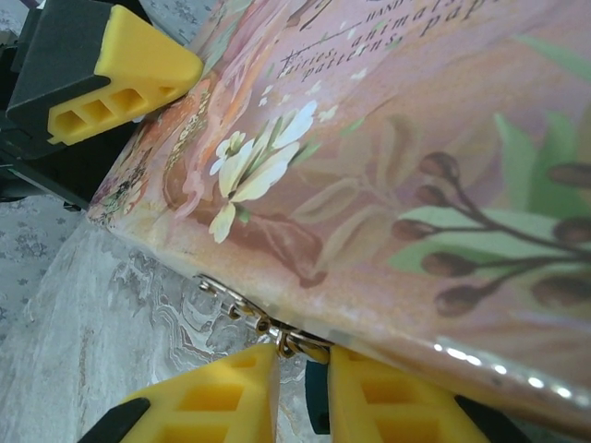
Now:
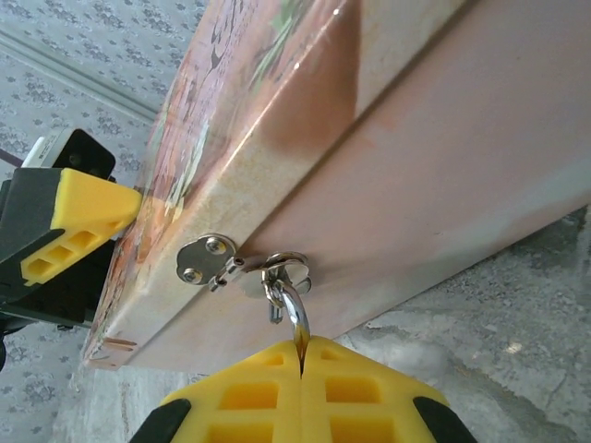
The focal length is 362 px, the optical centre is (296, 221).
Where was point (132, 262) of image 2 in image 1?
moved
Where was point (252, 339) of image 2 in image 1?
hidden
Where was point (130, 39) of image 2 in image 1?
out of view
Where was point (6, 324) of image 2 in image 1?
moved
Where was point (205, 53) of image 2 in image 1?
out of view
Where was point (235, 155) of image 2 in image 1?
moved
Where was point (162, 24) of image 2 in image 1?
out of view
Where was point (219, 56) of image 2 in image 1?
out of view
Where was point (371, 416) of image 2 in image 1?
on the gripper
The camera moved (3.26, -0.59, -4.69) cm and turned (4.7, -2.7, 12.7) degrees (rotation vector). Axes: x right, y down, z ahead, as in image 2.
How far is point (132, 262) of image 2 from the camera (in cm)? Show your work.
Same point in image 1: it moved, so can't triangulate
Depth: about 13.3 cm
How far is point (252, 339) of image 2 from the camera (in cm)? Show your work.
Same point in image 1: hidden, so can't triangulate
Depth: about 14.8 cm
